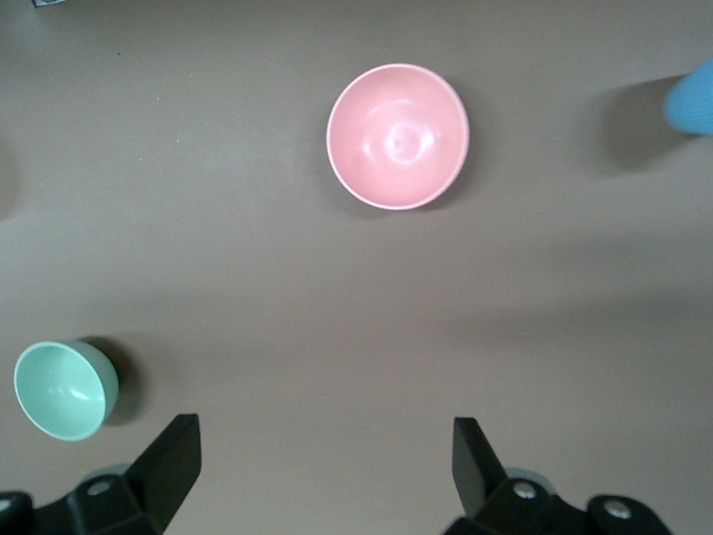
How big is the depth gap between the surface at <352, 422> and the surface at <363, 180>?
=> Roughly 9.0 cm.
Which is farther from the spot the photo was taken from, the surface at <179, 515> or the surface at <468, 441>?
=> The surface at <179, 515> lies farther out.
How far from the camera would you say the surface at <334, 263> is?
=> 50.7 cm from the camera.
